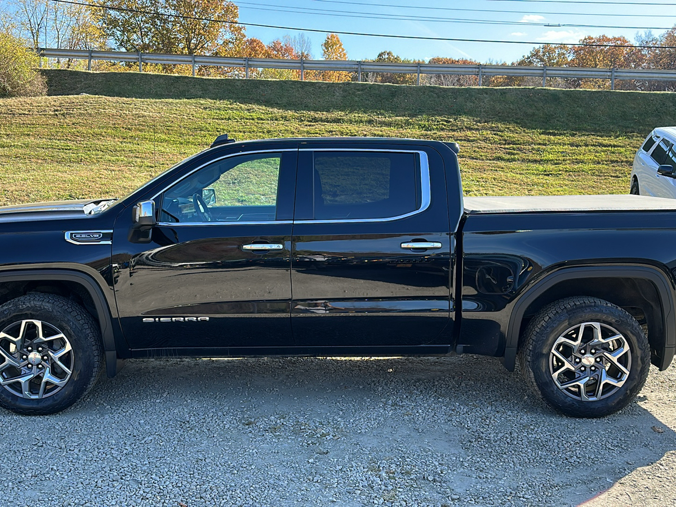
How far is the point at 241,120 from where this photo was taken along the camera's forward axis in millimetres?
20965

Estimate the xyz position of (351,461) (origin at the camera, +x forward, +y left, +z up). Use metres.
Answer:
(3.97, -0.08, -1.23)

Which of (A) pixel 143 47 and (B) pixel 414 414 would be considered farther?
(A) pixel 143 47

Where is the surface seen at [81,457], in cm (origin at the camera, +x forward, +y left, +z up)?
(395, 153, -122)

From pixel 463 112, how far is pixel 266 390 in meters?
19.6

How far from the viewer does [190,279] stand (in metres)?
4.45

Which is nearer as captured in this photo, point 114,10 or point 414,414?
point 414,414

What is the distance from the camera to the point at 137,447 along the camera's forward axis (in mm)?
4101

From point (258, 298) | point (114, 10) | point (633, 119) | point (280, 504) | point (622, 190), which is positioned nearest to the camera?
point (280, 504)

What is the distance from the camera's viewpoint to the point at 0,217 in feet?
15.4

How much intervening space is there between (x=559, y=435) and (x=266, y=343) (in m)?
2.02

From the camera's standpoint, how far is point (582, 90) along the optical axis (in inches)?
969

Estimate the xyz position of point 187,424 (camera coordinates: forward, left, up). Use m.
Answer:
(4.44, 1.01, -1.14)

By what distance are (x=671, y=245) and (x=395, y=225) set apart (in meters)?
1.81

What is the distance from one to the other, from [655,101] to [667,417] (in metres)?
22.2

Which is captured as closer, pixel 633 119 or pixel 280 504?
pixel 280 504

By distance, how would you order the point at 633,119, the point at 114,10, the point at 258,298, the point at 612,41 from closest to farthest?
the point at 258,298
the point at 633,119
the point at 114,10
the point at 612,41

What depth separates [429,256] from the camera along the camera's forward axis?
14.6 feet

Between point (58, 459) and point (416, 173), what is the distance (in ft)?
9.51

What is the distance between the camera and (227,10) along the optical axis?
126ft

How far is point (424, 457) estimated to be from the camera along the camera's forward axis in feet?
13.2

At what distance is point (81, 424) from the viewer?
441cm

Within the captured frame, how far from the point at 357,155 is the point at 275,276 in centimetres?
102
